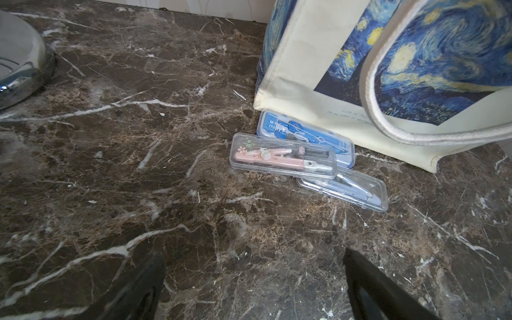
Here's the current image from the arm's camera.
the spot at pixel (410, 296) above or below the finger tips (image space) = below
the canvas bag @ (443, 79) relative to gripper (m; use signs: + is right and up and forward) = [+0.23, +0.07, +0.17]
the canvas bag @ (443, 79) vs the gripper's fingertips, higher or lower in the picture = higher
